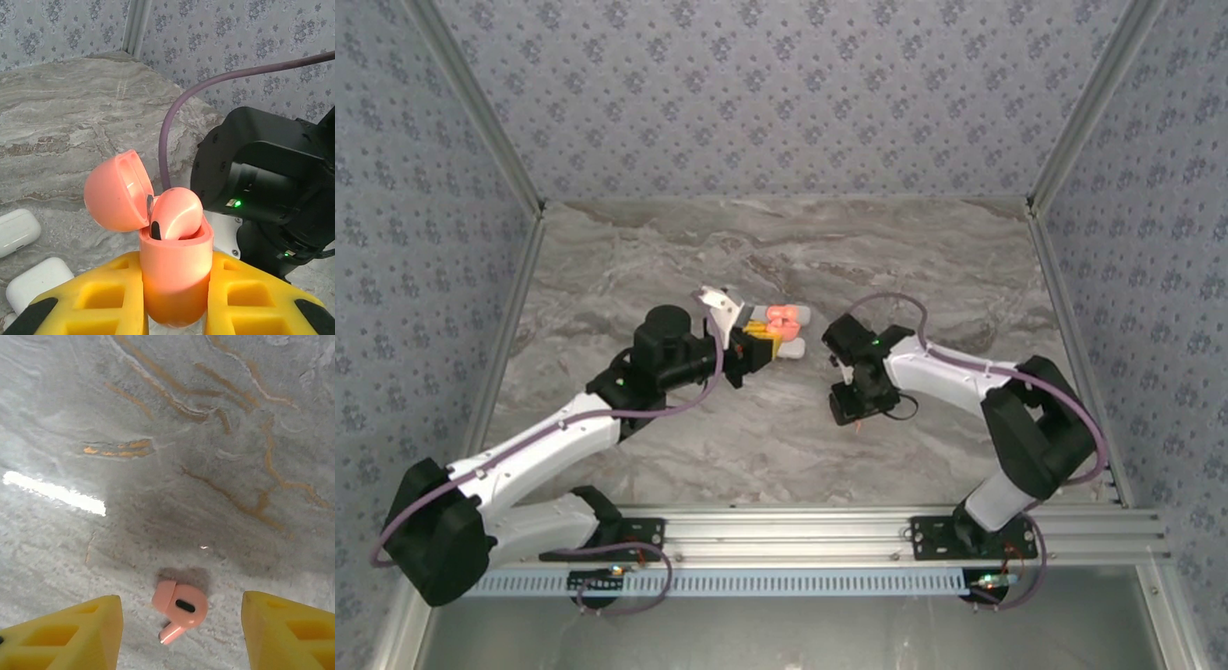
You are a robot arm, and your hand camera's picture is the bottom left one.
- wrist camera: gripper needs up or down to point at the loose bud at pixel 179,607?
1: up
2: down
- 2: down
- What's the distance from my viewpoint to the loose bud at pixel 179,607?
1: 4.2 in
2: 2.7 in
- 1: 4.2 in
